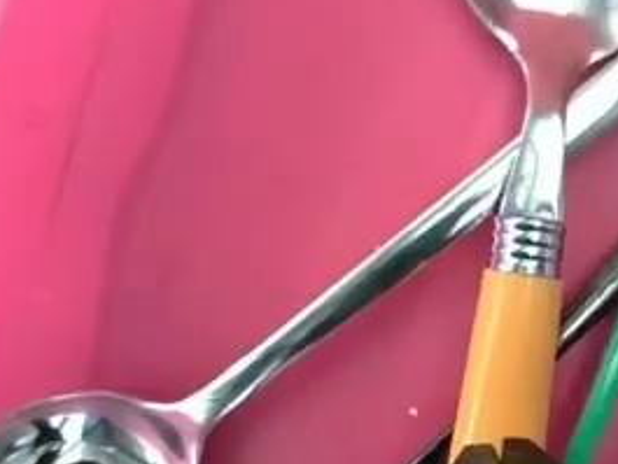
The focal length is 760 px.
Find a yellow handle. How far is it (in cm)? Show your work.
Position in the image: (514, 336)
Endpoints: (468, 366), (551, 376)
Size in pixels = sqrt((551 - 468)**2 + (376 - 366)**2) = 84 px
Real size ~ 1.3 cm
Distance = focal length * real size / size in pixels = 760 * 1.3 / 84 = 11.8 cm
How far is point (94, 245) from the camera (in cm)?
13.6
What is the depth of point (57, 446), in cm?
12.7
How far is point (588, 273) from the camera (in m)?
0.131
